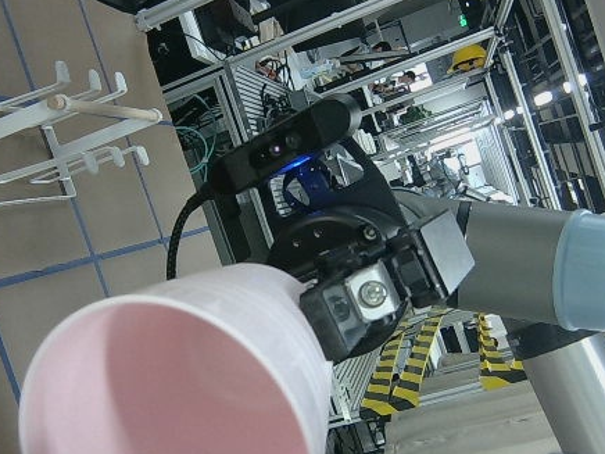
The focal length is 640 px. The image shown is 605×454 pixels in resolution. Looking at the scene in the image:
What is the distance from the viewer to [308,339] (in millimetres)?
188

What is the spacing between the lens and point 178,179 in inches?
52.18

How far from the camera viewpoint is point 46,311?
0.809 m

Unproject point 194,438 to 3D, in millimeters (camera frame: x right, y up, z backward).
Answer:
(-37, -72, -219)

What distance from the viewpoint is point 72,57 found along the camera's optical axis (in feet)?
3.539

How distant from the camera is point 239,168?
0.344 m

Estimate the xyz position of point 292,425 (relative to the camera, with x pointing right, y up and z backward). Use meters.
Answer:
(-0.003, -0.066, -0.211)

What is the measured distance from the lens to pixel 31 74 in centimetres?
94.7

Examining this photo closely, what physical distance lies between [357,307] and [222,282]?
4.6cm

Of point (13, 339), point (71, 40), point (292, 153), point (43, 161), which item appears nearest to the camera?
point (292, 153)

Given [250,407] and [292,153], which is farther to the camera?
[292,153]

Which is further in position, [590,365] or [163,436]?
[590,365]

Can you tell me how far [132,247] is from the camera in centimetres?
106.4

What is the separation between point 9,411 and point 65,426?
1.945ft

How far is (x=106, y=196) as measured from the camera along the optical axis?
1.034m

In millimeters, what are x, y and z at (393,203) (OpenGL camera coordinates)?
(47, 12, -332)

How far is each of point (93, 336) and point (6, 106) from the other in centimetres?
67.8

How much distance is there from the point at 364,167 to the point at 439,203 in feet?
0.333

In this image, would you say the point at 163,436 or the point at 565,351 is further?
the point at 565,351

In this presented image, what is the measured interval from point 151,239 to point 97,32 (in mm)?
402

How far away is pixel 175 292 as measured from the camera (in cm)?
17.0

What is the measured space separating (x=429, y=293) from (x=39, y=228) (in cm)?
73.5

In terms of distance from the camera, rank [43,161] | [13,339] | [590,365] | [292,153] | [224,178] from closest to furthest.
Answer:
[292,153]
[224,178]
[590,365]
[13,339]
[43,161]
